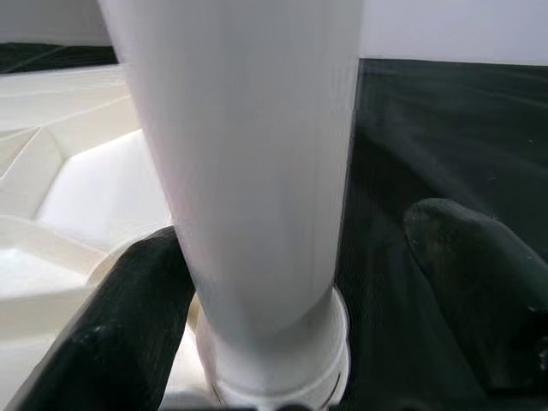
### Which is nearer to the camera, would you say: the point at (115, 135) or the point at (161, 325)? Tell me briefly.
The point at (161, 325), it seems.

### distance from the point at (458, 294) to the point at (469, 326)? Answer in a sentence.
My estimate is 0.7 centimetres.

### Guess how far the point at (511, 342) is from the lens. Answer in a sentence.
The depth is 6.1 centimetres.

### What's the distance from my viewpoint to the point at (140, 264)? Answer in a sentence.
I'd say 7.1 centimetres.

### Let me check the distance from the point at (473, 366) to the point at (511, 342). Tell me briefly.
Roughly 0.9 centimetres in a straight line.

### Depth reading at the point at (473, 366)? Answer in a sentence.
The point at (473, 366) sits about 6.6 centimetres away.

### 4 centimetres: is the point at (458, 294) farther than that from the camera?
yep

